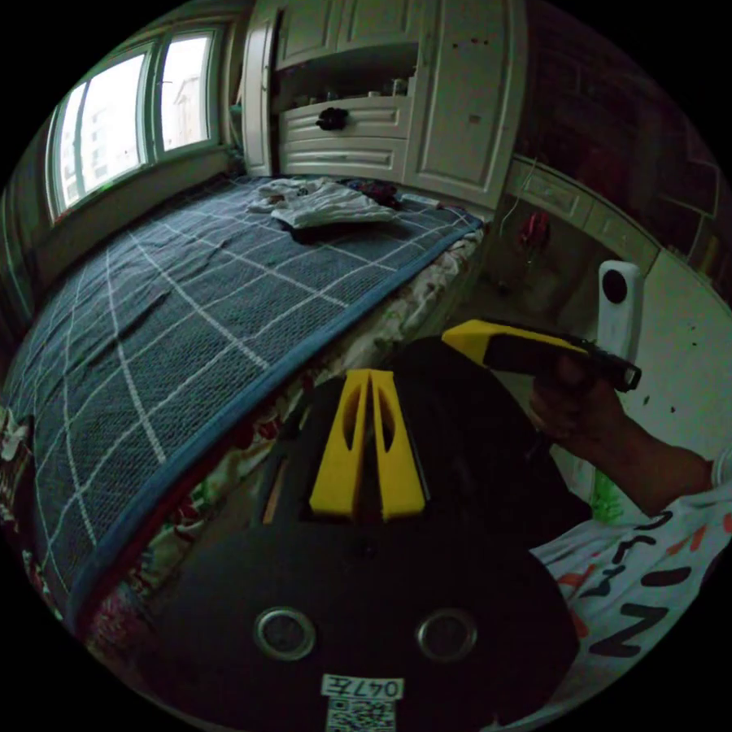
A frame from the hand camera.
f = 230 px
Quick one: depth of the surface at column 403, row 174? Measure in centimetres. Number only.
112.3

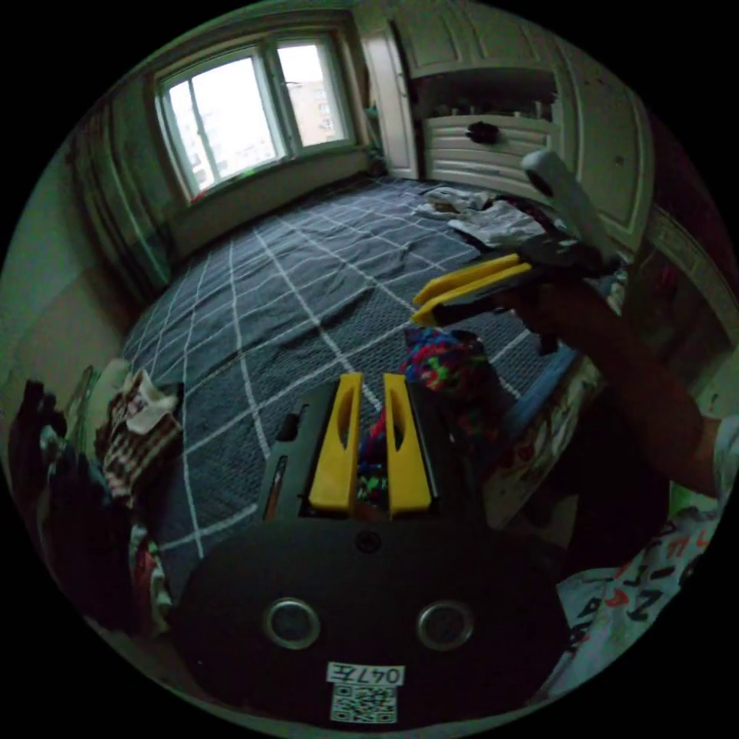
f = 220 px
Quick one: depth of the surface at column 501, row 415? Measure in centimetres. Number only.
34.4

